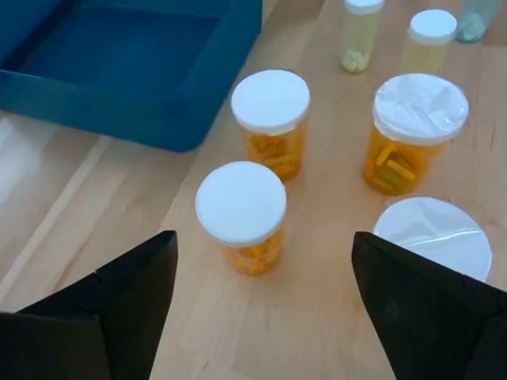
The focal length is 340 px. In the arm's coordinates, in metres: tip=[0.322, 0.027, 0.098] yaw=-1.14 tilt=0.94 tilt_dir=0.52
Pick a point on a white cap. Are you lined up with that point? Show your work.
White cap: at (425, 225)
Going straight down, the gripper lands at: (273, 328)
Gap right in the image ≈ 0.069 m
Gap up in the image ≈ 0.025 m
Image right, in the arm's axes = (cos(yaw), sin(yaw)) = (cos(-1.14), sin(-1.14)) = (0.418, -0.909)
Image up, in the arm's axes = (-sin(yaw), cos(yaw)) = (0.909, 0.418)
Move = gap right * image right + gap up * image up = 0.069 * (0.418, -0.909) + 0.025 * (0.909, 0.418) = (0.052, -0.052) m
Goal = tip + move = (0.322, 0.027) + (0.052, -0.052) = (0.374, -0.025) m
Length of the move = sqrt(0.052^2 + (-0.052)^2) = 0.074 m
Lined up (within 0.02 m)? 0.074 >= 0.02, so no
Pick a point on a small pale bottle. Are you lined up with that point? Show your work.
Small pale bottle: at (354, 61)
Going straight down, the gripper lands at: (273, 328)
Gap right in the image ≈ 0.081 m
Gap up in the image ≈ 0.205 m
Image right, in the arm's axes = (cos(yaw), sin(yaw)) = (cos(-1.14), sin(-1.14)) = (0.418, -0.909)
Image up, in the arm's axes = (-sin(yaw), cos(yaw)) = (0.909, 0.418)
Move = gap right * image right + gap up * image up = 0.081 * (0.418, -0.909) + 0.205 * (0.909, 0.418) = (0.220, 0.012) m
Goal = tip + move = (0.322, 0.027) + (0.220, 0.012) = (0.542, 0.039) m
Length of the move = sqrt(0.220^2 + 0.012^2) = 0.220 m
Lined up (within 0.02 m)? 0.220 >= 0.02, so no
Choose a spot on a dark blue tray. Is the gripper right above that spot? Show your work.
Dark blue tray: at (115, 68)
Going straight down, the gripper lands at: (273, 328)
Gap right in the image ≈ -0.142 m
Gap up in the image ≈ 0.250 m
Image right, in the arm's axes = (cos(yaw), sin(yaw)) = (cos(-1.14), sin(-1.14)) = (0.418, -0.909)
Image up, in the arm's axes = (-sin(yaw), cos(yaw)) = (0.909, 0.418)
Move = gap right * image right + gap up * image up = -0.142 * (0.418, -0.909) + 0.250 * (0.909, 0.418) = (0.168, 0.234) m
Goal = tip + move = (0.322, 0.027) + (0.168, 0.234) = (0.490, 0.261) m
Length of the move = sqrt(0.168^2 + 0.234^2) = 0.288 m
Lined up (within 0.02 m)? 0.288 >= 0.02, so no
